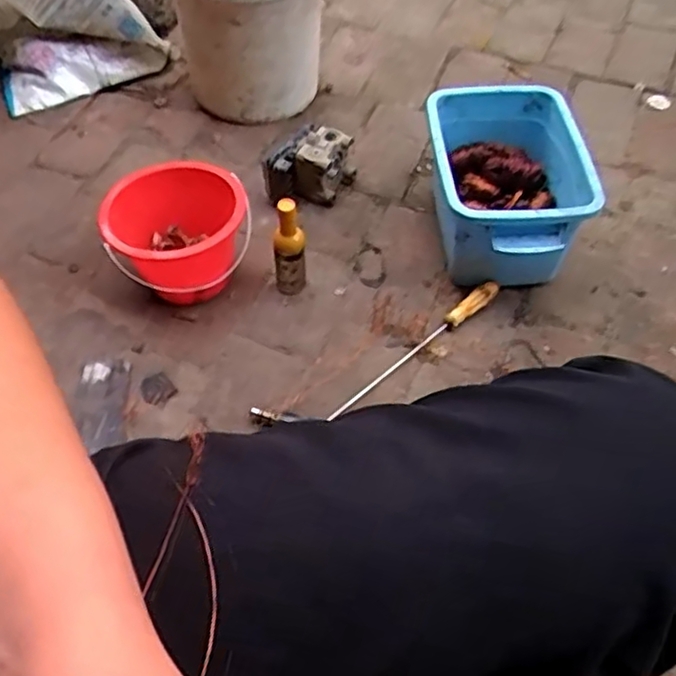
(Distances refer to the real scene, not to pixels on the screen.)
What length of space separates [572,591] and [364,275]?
731 mm

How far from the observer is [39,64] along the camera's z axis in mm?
1254

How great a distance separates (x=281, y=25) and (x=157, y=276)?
0.534 meters

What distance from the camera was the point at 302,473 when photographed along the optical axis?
316 mm

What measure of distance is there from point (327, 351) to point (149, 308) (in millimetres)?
262

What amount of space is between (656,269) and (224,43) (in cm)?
78.4

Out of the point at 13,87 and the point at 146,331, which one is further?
the point at 13,87

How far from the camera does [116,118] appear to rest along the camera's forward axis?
1.249 m

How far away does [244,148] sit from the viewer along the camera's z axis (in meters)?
1.213

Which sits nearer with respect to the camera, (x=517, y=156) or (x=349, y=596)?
(x=349, y=596)

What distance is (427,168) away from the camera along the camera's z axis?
3.714 feet

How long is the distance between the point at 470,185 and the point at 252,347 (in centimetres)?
40.6

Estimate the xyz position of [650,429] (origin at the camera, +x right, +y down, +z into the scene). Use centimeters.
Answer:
(12.7, 3.7, 27.6)

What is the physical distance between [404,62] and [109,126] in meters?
0.572

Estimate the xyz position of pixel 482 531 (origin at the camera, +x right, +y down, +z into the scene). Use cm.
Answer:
(5.8, 7.8, 27.5)

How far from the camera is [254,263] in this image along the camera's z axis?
1.004m

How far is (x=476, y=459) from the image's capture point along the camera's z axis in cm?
28.0

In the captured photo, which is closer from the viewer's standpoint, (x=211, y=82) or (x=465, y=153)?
(x=465, y=153)

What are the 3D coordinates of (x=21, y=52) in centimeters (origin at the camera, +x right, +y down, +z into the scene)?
(-58.6, -52.8, 125.6)

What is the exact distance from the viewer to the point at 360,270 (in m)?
0.977

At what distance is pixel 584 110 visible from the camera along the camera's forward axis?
1.104 meters

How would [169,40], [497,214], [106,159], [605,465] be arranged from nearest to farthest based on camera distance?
[605,465] → [497,214] → [106,159] → [169,40]

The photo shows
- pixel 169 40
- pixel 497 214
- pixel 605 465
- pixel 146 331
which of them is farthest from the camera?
pixel 169 40
